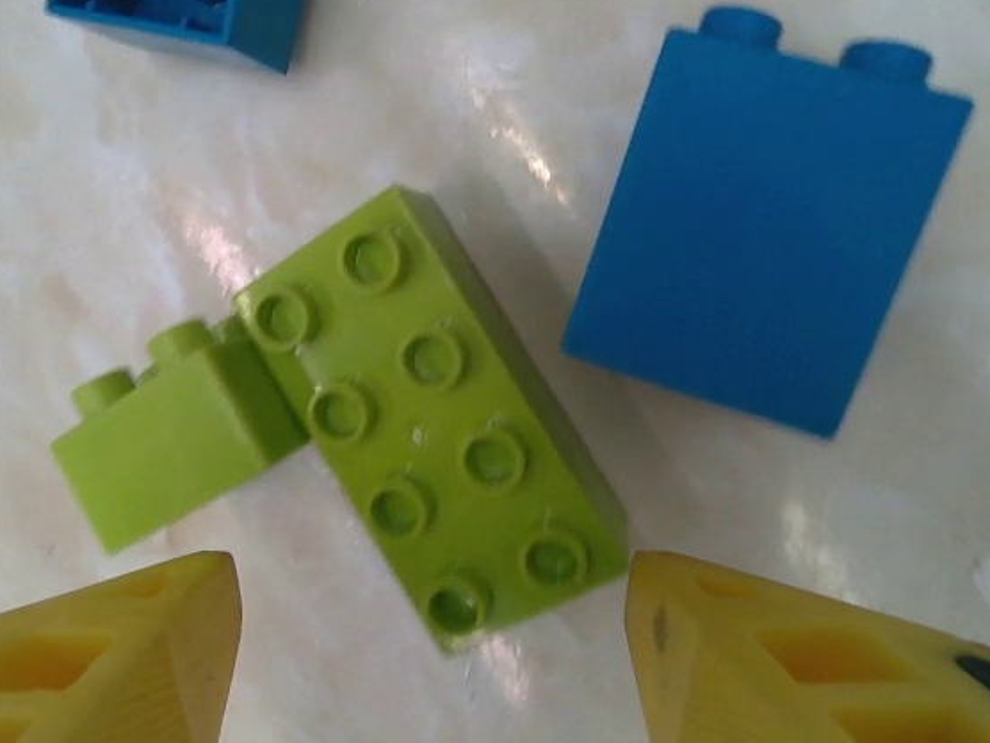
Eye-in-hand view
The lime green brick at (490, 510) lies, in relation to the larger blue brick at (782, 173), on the left side of it in the image.
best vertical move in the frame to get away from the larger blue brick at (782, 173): down
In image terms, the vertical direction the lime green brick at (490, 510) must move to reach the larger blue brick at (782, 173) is up.
